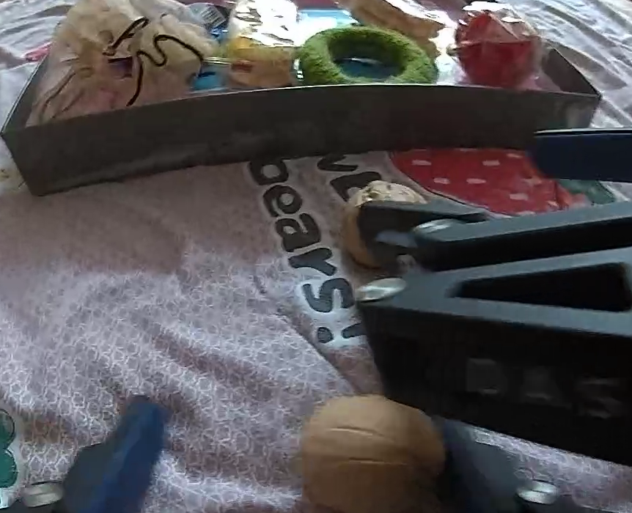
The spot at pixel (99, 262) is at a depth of 153 mm.
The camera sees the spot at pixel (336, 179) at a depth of 192 mm.
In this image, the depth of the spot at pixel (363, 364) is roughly 129 mm.
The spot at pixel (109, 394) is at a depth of 117 mm.
